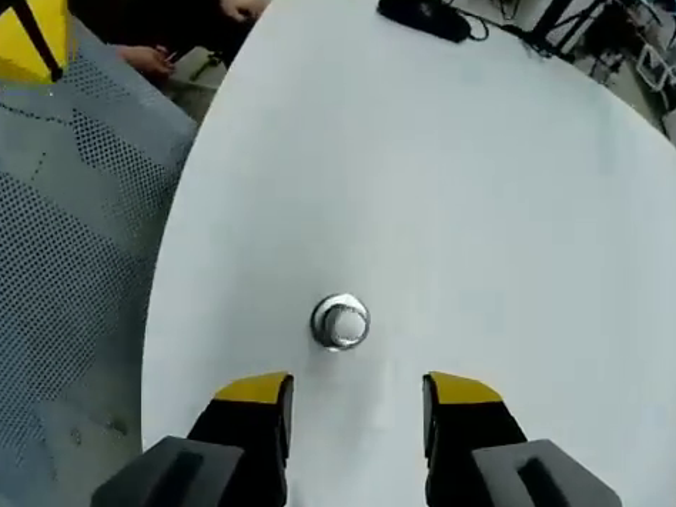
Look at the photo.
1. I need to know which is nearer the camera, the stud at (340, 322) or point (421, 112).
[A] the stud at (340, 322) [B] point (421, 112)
[A] the stud at (340, 322)
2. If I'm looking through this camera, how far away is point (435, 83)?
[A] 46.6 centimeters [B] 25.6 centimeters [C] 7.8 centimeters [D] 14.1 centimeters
[B] 25.6 centimeters
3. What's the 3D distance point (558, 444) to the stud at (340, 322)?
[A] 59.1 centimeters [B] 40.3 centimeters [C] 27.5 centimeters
[C] 27.5 centimeters
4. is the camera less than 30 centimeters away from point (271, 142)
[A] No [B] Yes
[B] Yes
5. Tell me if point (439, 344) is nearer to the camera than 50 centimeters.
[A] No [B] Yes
[B] Yes
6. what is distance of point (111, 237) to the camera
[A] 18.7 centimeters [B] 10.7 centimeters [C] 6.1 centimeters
[A] 18.7 centimeters
